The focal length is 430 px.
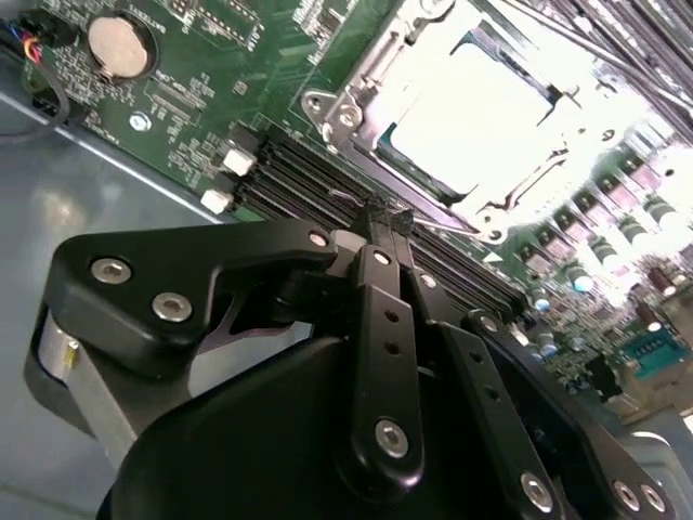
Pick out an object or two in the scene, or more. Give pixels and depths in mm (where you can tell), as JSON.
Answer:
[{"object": "thin wire lever", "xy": [449, 225]}, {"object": "cover", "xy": [433, 195], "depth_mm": 173}, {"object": "cpu", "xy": [478, 113], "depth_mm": 149}]

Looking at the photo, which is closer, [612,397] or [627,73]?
[627,73]

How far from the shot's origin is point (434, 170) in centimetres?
16.3

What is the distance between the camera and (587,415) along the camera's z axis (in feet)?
0.314

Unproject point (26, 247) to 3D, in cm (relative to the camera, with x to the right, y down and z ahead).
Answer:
(-11.9, -0.4, 15.9)

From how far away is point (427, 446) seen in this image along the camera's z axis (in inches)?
2.89

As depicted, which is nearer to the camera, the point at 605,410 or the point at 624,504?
the point at 624,504

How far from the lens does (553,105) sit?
0.483 ft

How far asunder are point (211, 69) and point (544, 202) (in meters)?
0.139

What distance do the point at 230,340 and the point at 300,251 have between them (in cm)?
2.6

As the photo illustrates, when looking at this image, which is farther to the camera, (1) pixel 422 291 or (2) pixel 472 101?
(2) pixel 472 101

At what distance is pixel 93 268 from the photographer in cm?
7.1

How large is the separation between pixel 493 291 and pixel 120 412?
173 mm

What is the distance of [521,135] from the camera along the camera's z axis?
0.503ft

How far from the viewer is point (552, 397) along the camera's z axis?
9.7 cm

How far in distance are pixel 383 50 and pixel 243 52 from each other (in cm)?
5.0

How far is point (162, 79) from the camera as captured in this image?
0.518 ft

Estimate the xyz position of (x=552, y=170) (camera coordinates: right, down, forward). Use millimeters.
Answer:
(79, -33, 162)
